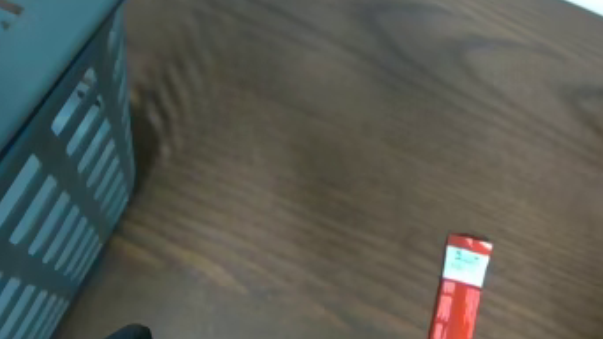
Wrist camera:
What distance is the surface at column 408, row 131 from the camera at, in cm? 45.3 centimetres
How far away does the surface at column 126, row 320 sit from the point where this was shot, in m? 0.389 metres
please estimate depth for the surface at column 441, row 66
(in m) 0.476 metres
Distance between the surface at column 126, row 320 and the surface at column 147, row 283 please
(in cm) 2.6 centimetres
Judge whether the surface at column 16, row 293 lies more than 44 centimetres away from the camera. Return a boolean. False
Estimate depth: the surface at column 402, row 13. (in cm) 49.0 centimetres
